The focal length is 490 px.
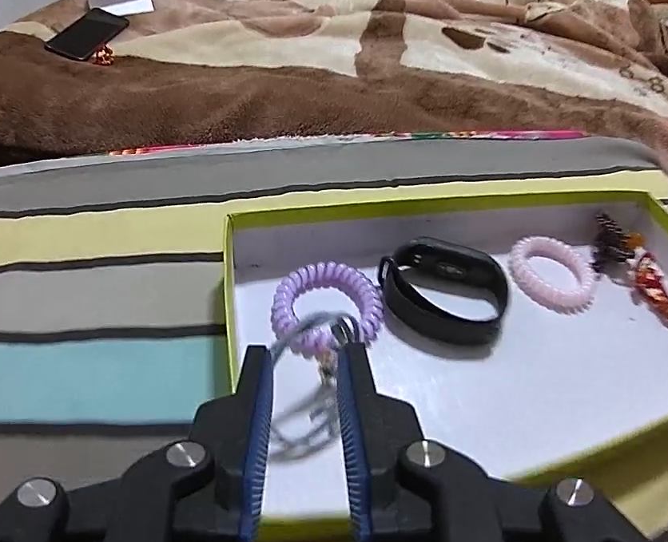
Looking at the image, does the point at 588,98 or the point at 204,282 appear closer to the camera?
the point at 204,282

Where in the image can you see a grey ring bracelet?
(302, 403)

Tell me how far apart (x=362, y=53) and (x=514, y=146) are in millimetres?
401

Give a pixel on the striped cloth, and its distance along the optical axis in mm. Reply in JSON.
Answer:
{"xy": [54, 323], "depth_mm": 212}

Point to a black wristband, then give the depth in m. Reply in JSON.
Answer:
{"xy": [446, 291], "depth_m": 0.249}

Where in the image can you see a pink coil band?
(555, 275)

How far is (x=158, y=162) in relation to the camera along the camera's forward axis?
0.317 metres

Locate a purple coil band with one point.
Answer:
(326, 299)

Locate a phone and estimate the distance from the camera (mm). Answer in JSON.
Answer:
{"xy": [88, 33], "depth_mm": 642}

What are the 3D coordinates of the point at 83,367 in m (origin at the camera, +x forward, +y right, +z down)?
(0.196, -0.111, 0.045)

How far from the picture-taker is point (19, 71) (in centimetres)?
52.7

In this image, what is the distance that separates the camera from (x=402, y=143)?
0.352m

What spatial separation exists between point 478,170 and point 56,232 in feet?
0.931

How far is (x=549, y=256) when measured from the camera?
10.73 inches

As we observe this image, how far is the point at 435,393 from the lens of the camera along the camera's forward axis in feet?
0.667

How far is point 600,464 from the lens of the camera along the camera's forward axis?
0.173m

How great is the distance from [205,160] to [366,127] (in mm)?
230

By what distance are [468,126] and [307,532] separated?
1.731ft

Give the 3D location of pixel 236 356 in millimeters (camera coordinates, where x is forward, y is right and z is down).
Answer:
(180, -36, 32)

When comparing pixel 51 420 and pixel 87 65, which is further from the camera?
pixel 87 65

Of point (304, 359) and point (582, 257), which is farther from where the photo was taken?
point (582, 257)

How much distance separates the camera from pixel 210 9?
2.588 feet

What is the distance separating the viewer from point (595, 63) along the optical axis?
2.649 feet
